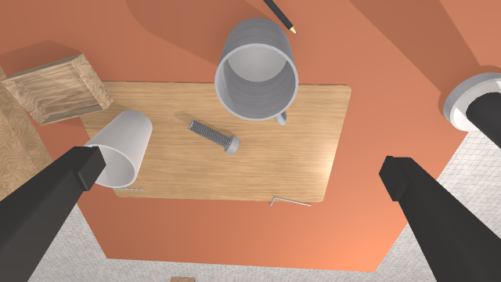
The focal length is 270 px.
**Question:** How far apart are the fingertips and the cup @ (x=125, y=141)? Round it. Don't use digits.
**Answer:** thirty-one centimetres

**Question:** how far do I still have to push forward to be even with the pen @ (x=280, y=15)
Round it. Don't use digits.
**Answer:** twenty-eight centimetres

**Question:** Could you estimate how far the mug @ (x=257, y=71) is from the camera? Round it. Don't use digits.
**Answer:** thirty-eight centimetres

**Question:** lateral delta fingertips to the tray @ (x=59, y=90)
Round it. Don't use digits.
**Answer:** left by thirty centimetres

**Question:** Left/right offset of the pen @ (x=280, y=15) with respect to the end effector? Round it. Don't use digits.
**Answer:** right by four centimetres

